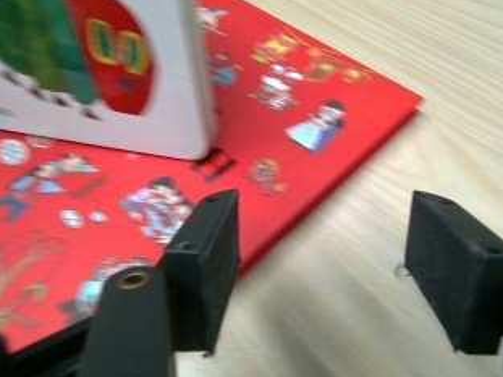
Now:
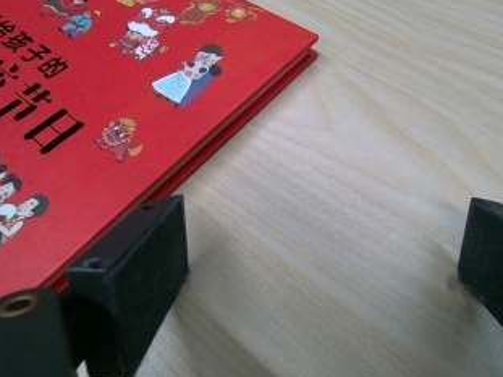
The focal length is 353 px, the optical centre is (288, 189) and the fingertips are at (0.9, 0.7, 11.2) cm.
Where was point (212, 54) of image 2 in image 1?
[335, 109]
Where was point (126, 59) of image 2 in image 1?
[265, 108]
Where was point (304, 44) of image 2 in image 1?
[410, 104]
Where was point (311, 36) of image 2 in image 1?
[415, 97]
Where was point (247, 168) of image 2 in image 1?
[366, 208]
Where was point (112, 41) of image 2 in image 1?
[252, 92]
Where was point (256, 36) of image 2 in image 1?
[370, 95]
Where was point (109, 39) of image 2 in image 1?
[249, 91]
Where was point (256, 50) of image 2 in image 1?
[371, 108]
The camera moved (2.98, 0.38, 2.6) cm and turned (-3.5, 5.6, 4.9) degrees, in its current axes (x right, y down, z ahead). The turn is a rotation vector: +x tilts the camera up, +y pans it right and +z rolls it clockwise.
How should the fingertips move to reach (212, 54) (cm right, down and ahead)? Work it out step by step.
Match in image 1: (335, 109)
Lens distortion: small
With the camera's turn undone = (335, 109) rotated by (3.5, -5.6, -4.9) degrees = (293, 84)
Parallax in x = 293 - 212 = 81 px
Pixels from centre = 293 - 288 = 5 px
Depth = (focal length * move right - pixels from centre * move ahead) / parallax = (353 * 2.98 - 5 * 2.6) / 81 = (1051.94 - 13) / 81 = 1038.94 / 81 = 12.8 cm
Right of the camera = (x - centre x) * depth / focal length = (212 - 288) * 12.8 / 353 = -2.8 cm
Down from the camera = (y - centre y) * depth / focal length = (54 - 189) * 12.8 / 353 = -4.9 cm
Offset = (right, down, depth) - fingertips = (-2.8, -4.9, 12.8) - (0.9, 0.7, 11.2) = (-3.7, -5.6, 1.6) cm
Between the fingers? no
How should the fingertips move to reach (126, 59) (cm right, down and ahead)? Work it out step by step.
Match in image 1: (265, 108)
Lens distortion: small
With the camera's turn undone = (265, 108) rotated by (3.5, -5.6, -4.9) degrees = (221, 88)
Parallax in x = 221 - 126 = 95 px
Pixels from centre = 221 - 288 = -67 px
Depth = (focal length * move right - pixels from centre * move ahead) / parallax = (353 * 2.98 - (-67) * 2.6) / 95 = (1051.94 - (-174.2)) / 95 = 1226.14 / 95 = 12.9 cm
Right of the camera = (x - centre x) * depth / focal length = (126 - 288) * 12.9 / 353 = -5.9 cm
Down from the camera = (y - centre y) * depth / focal length = (59 - 189) * 12.9 / 353 = -4.8 cm
Offset = (right, down, depth) - fingertips = (-5.9, -4.8, 12.9) - (0.9, 0.7, 11.2) = (-6.8, -5.5, 1.7) cm
Between the fingers? no
